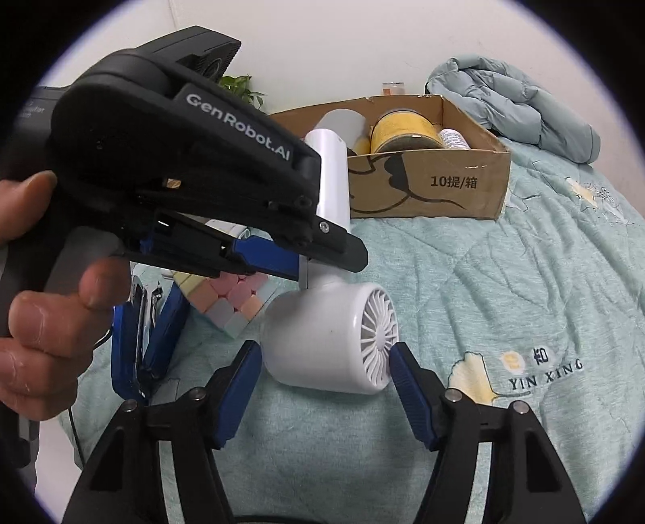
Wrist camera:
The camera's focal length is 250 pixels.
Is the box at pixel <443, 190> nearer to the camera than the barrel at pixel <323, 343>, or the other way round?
The barrel is closest.
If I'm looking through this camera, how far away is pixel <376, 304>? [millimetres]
Maybe 116 mm.
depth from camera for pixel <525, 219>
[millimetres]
196 mm or so.
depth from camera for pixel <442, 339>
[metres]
It's about 0.143 m away.
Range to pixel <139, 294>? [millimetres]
199 mm.
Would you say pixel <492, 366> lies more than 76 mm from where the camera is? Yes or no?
yes
